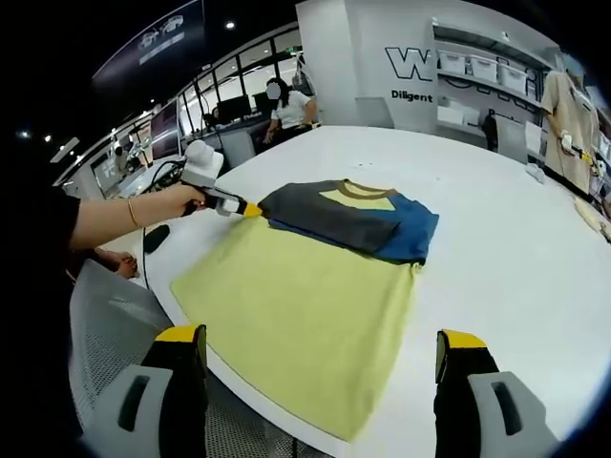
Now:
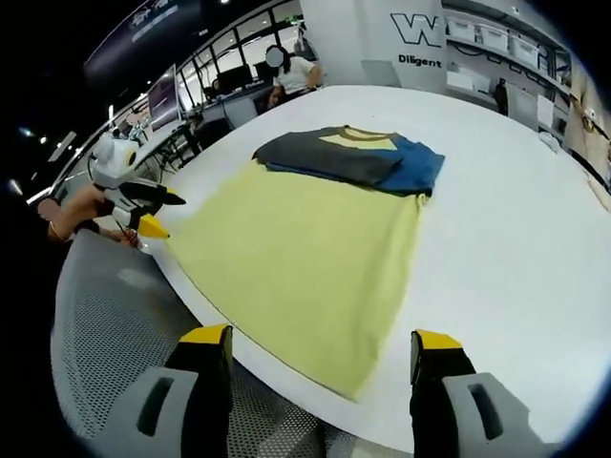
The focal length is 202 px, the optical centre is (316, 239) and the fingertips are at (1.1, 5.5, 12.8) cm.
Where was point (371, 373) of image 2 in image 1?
[367, 422]
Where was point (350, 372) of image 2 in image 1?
[346, 420]
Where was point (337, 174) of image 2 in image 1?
[337, 238]
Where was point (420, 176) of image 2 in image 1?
[415, 242]
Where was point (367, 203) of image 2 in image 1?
[364, 273]
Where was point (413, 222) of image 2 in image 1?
[407, 293]
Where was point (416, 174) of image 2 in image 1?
[412, 240]
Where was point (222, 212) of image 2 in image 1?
[225, 266]
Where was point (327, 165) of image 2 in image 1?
[328, 227]
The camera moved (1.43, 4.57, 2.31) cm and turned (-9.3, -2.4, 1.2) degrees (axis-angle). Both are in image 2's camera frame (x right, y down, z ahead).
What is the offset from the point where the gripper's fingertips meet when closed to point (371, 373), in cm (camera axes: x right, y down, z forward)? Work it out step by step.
Same point in image 1: (367, 422)
Lens distortion: too large to triangulate
Depth by eye ≈ 13.1 cm
Right of the camera ≈ 4.4 cm
Down from the camera ≈ 10.8 cm
Offset = (right, down, depth) - fingertips = (4.4, 10.8, 13.1) - (1.1, 5.5, 12.8) = (3.3, 5.3, 0.3) cm
Between the fingers? no
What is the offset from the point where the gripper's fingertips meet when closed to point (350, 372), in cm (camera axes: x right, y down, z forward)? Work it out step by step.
Same point in image 1: (346, 420)
Lens distortion: too large to triangulate
Depth by eye ≈ 13.6 cm
Right of the camera ≈ 2.8 cm
Down from the camera ≈ 10.8 cm
Offset = (right, down, depth) - fingertips = (2.8, 10.8, 13.6) - (1.1, 5.5, 12.8) = (1.7, 5.3, 0.8) cm
Between the fingers? no
